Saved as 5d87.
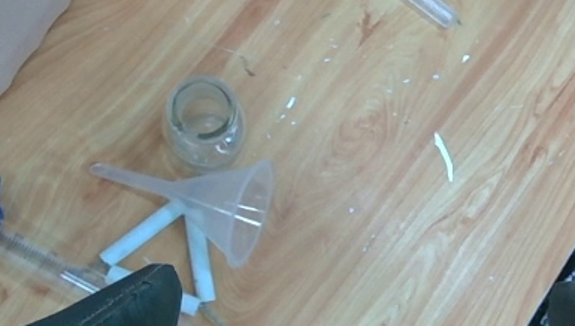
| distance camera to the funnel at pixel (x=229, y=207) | 385 mm |
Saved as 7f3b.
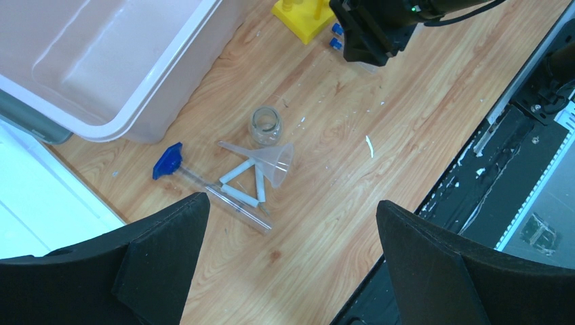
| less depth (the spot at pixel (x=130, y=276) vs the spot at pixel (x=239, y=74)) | the spot at pixel (x=130, y=276) |
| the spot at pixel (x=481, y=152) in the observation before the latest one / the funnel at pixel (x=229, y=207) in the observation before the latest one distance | 173 mm |
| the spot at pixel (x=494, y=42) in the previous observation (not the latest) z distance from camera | 443 mm |
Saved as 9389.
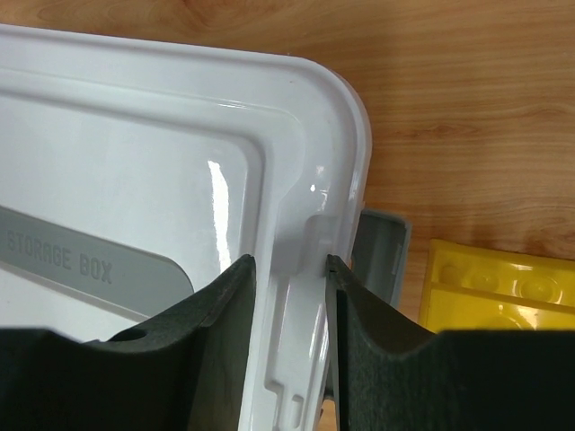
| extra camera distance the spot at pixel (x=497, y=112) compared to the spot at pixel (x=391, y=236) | 77 mm |
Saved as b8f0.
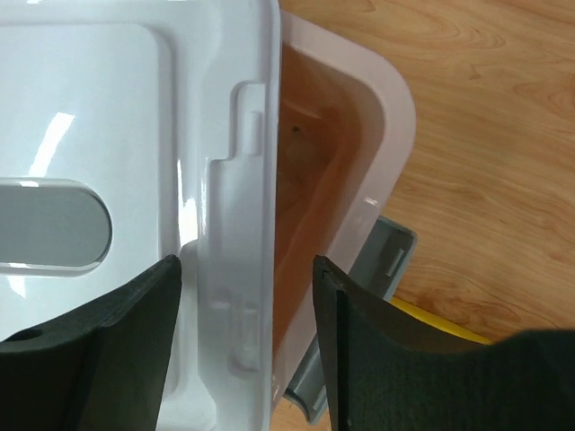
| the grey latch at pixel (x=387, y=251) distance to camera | 176 mm |
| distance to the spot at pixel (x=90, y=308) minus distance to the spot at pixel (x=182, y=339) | -65 mm |
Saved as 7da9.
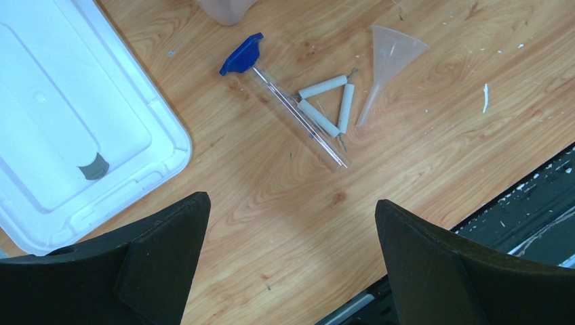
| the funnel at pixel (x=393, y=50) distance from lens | 330 mm |
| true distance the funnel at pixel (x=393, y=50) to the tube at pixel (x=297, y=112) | 129 mm |
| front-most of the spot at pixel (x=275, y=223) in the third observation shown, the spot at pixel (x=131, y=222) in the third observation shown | the spot at pixel (x=275, y=223) in the third observation shown |
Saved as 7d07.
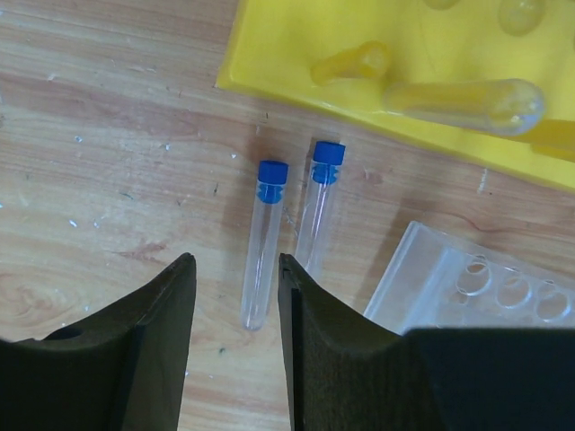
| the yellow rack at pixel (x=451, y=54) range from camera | 152 mm |
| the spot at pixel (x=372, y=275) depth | 194 mm |
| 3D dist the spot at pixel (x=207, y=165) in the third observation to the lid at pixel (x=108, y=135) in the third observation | 52 mm |
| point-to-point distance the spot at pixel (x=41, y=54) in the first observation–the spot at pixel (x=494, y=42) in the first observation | 293 mm |
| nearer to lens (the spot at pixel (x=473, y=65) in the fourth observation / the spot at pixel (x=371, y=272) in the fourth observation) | the spot at pixel (x=371, y=272) in the fourth observation |
